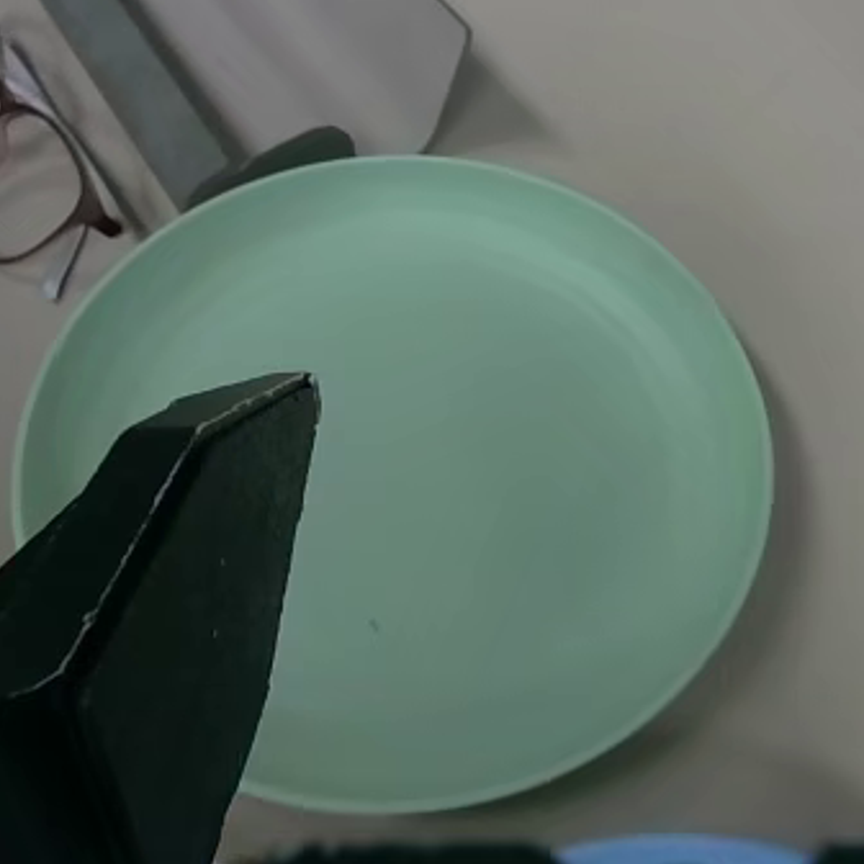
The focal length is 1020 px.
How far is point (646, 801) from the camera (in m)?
0.219
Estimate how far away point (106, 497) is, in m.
0.071
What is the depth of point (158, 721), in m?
0.067
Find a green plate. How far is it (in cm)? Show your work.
Pixel: (541, 492)
Endpoints: (183, 216), (640, 725)
Apparent span = √((640 - 183)² + (725 - 216)²) = 684 px
Real span ≈ 17.4 cm
Distance from the camera = focal length · real span / apparent span = 1020 · 17.4 / 684 = 25.9 cm
